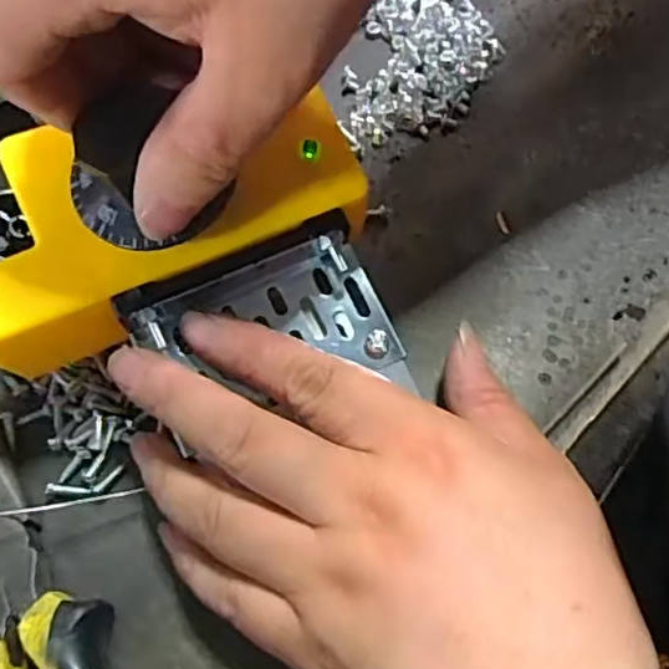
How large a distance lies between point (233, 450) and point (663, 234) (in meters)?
0.185

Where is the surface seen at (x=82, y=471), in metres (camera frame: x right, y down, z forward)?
(-0.082, 0.047, 0.240)

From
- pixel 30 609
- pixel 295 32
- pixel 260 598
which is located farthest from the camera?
pixel 30 609

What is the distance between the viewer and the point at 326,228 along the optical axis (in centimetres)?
22.4

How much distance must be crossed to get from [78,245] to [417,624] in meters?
0.144

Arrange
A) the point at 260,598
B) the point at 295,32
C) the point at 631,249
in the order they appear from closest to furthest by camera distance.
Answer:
the point at 295,32
the point at 260,598
the point at 631,249

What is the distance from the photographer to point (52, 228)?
0.217 meters

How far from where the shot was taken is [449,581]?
0.171 m

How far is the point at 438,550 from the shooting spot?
6.85 inches

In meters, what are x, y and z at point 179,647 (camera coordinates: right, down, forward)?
(-0.047, 0.098, 0.218)

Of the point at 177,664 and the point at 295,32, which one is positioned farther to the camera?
the point at 177,664

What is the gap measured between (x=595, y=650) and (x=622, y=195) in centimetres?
18.2

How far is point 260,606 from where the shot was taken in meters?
0.189

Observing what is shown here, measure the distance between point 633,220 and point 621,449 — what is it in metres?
0.090

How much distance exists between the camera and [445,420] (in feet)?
0.638

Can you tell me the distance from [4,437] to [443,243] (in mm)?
171

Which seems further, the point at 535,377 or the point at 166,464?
the point at 535,377

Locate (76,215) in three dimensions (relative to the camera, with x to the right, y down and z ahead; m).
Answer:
(-0.074, -0.034, 0.217)

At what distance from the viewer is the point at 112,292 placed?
0.213 meters

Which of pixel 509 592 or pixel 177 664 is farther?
pixel 177 664

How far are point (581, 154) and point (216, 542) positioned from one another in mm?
206

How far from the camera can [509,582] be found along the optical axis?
0.167m

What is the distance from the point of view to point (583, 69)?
292mm
